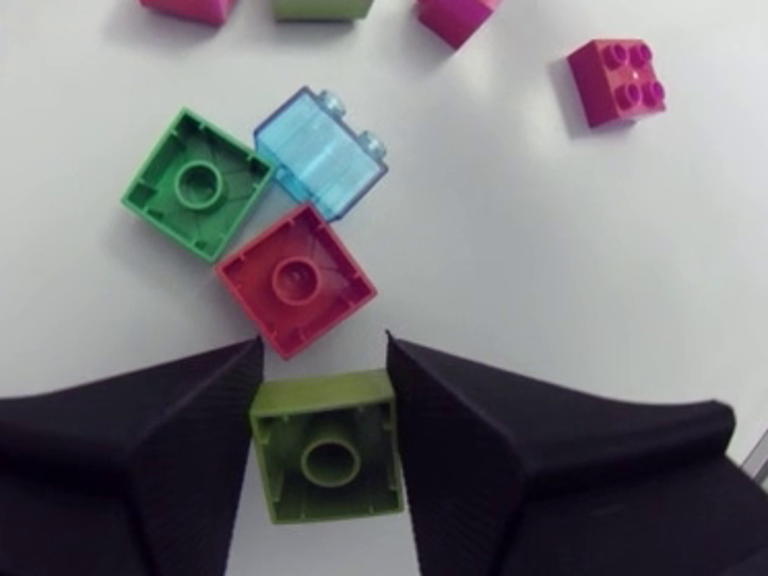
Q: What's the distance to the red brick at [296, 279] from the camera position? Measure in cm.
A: Around 12.6 cm.
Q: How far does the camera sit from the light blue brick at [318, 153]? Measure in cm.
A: Around 12.0 cm.
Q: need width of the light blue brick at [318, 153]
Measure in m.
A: Around 0.031 m.
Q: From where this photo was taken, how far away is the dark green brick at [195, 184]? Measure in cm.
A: Around 13.0 cm.
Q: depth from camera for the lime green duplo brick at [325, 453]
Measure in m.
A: Around 0.097 m.
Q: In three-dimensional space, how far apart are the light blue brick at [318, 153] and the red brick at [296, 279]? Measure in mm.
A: Around 34 mm.
